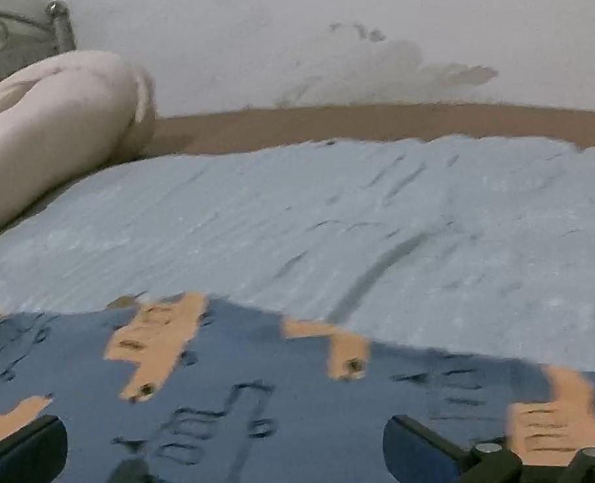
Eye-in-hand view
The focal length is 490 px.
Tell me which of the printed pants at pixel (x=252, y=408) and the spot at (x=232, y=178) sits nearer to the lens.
printed pants at pixel (x=252, y=408)
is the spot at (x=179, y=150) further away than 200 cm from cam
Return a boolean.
false
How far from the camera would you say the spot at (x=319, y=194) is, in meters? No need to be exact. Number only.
0.50
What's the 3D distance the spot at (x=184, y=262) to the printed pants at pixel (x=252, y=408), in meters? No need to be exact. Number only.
0.21
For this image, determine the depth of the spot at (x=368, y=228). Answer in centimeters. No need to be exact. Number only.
40
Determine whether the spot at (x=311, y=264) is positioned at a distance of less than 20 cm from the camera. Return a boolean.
false
